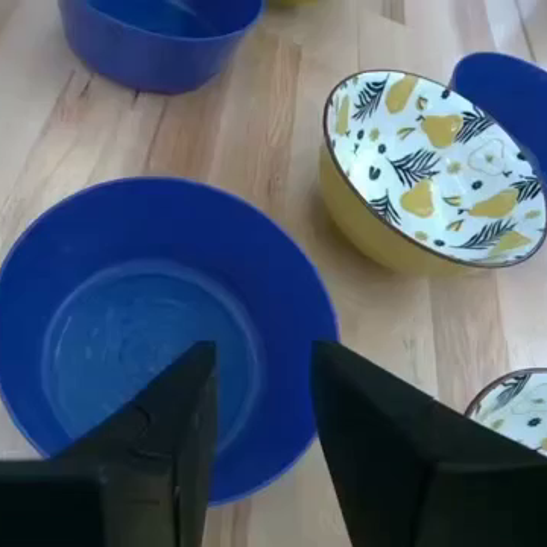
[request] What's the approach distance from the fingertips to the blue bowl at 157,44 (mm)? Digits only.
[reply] 185
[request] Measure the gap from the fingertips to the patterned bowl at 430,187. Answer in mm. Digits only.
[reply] 223
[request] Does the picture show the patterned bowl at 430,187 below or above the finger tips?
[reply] above
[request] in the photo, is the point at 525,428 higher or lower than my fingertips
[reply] lower
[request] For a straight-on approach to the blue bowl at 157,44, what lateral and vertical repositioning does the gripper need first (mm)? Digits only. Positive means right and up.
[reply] (-46, 83)
